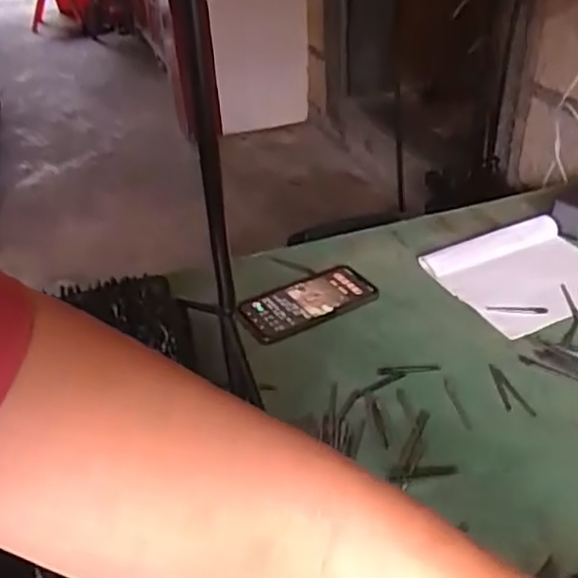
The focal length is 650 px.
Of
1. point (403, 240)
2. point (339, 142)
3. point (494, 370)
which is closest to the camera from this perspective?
point (494, 370)

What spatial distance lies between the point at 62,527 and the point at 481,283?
0.674 metres

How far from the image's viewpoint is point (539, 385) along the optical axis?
0.642 meters

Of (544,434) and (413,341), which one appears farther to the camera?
(413,341)

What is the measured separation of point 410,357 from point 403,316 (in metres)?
0.067

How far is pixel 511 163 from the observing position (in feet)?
4.949

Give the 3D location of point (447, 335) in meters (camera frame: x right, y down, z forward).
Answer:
(0.175, 0.052, 0.710)

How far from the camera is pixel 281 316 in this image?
0.755 meters

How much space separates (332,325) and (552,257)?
306 millimetres

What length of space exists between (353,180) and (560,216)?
5.592ft

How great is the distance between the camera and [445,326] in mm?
724

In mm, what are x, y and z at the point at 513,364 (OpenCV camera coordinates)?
(235, 79, 671)

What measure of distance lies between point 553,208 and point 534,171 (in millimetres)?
612

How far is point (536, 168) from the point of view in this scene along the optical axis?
144.2 centimetres

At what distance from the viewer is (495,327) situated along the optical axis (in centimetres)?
72.9

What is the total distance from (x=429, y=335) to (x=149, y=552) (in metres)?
0.544

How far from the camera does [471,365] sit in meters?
0.669

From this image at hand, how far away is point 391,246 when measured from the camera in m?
0.880

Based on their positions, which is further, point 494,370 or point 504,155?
point 504,155

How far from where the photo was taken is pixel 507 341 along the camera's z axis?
0.703 m

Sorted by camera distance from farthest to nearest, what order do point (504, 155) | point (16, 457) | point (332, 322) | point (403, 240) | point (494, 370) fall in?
1. point (504, 155)
2. point (403, 240)
3. point (332, 322)
4. point (494, 370)
5. point (16, 457)

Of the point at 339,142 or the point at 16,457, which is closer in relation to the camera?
the point at 16,457

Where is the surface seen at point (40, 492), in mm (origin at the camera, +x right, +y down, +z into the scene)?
(-71, 59, 188)
